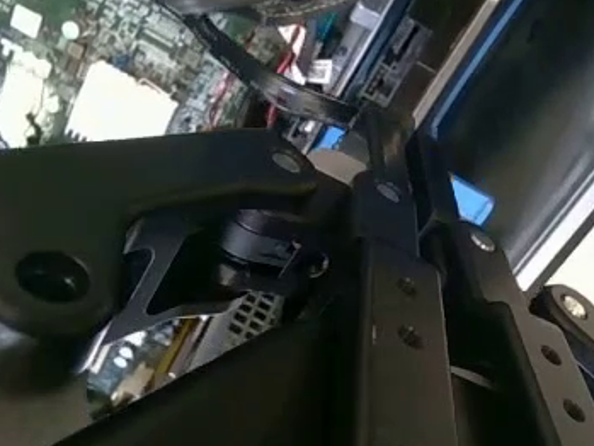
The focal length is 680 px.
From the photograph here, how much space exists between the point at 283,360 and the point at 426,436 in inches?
0.81

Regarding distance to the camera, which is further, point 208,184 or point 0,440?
point 208,184

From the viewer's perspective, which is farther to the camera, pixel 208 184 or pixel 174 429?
pixel 208 184

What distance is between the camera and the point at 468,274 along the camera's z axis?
112 millimetres

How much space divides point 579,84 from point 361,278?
0.512 ft

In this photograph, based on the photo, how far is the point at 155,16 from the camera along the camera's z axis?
0.321 m

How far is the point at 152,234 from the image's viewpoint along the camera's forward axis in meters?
0.095

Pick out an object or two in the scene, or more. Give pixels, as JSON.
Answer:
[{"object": "black disk wire", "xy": [254, 70]}]

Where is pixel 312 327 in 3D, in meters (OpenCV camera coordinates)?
(0.002, 0.014, 0.091)

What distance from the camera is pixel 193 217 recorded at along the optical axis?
0.325 ft

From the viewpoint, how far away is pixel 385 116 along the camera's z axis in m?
0.152

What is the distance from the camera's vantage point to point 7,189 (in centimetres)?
8.2

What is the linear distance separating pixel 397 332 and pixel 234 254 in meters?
0.035

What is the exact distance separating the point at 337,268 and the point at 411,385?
0.029 m

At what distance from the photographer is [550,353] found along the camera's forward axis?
0.095 metres

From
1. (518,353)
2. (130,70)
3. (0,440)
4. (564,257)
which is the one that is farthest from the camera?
(130,70)

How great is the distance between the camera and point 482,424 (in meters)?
0.086

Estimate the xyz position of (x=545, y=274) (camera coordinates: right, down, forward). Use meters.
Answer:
(0.068, 0.014, 0.181)
